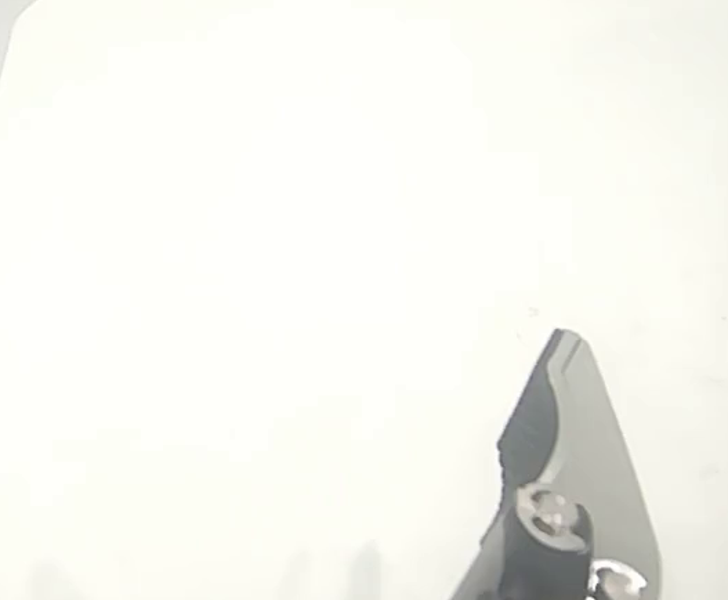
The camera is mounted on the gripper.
Q1. Checking: how far is the surface at (235, 116) from my camera right now in cm?
A1. 41 cm

Q2. Checking: how far is the surface at (278, 393) from my camera right now in cm?
A2. 31 cm

Q3. Checking: how far is the surface at (489, 306) from my camera right now in cm?
A3. 34 cm

Q4. Checking: how far is the surface at (417, 419) from my camera right now in cm?
A4. 30 cm

